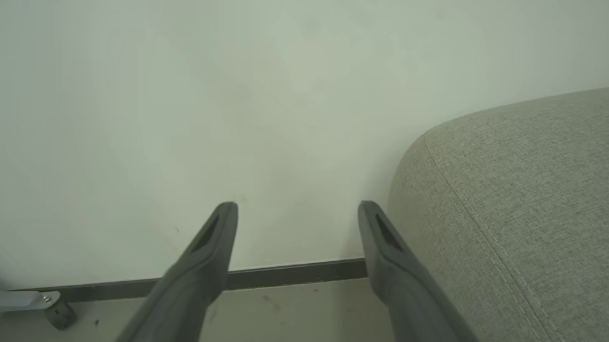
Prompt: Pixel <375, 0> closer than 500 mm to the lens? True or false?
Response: True

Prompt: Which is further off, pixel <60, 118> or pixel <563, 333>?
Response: Pixel <60, 118>

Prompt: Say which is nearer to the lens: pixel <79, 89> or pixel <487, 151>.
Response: Pixel <487, 151>

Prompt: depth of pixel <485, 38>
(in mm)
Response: Around 370 mm

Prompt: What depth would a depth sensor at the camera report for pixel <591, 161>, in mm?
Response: Around 202 mm

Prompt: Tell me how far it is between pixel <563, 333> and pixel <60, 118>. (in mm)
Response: Around 612 mm

